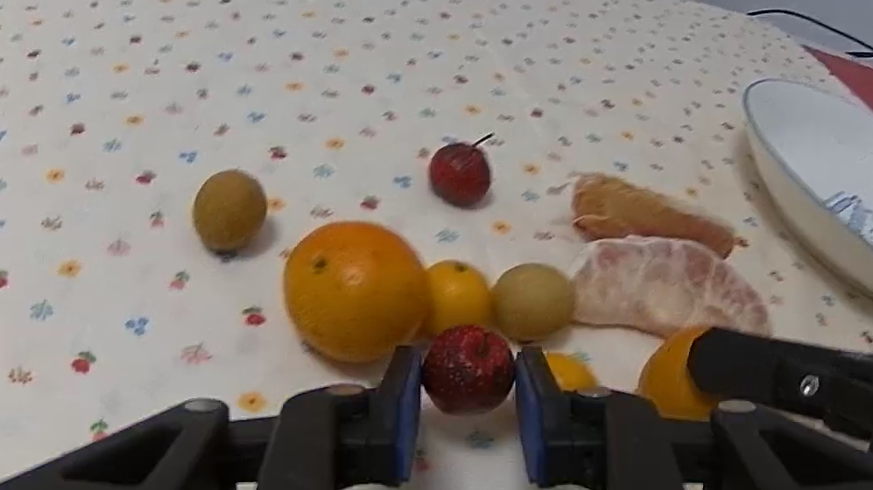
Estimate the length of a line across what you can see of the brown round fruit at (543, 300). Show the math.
Actual span ≈ 2.7 cm
Edge pixels: (493, 308), (575, 296)
Span in pixels = √((575 − 493)² + (308 − 296)²) = 83 px
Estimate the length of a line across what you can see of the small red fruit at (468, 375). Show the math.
Actual span ≈ 2.2 cm
Edge pixels: (468, 325), (468, 415)
Span in pixels = 415 − 325 = 90 px
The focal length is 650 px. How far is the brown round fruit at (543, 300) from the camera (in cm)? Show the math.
Distance from the camera = focal length × actual span / span in pixels = 650 × 2.7 / 83 = 21.1 cm
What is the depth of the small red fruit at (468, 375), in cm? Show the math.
Distance from the camera = focal length × actual span / span in pixels = 650 × 2.2 / 90 = 15.9 cm
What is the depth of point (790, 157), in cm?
37.0
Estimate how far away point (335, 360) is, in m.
0.191
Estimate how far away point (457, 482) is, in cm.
17.0
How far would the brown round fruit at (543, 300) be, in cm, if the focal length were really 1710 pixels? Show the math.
Distance from the camera = focal length × actual span / span in pixels = 1710 × 2.7 / 83 = 55.6 cm
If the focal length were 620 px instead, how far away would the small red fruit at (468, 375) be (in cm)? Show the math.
Distance from the camera = focal length × actual span / span in pixels = 620 × 2.2 / 90 = 15.2 cm
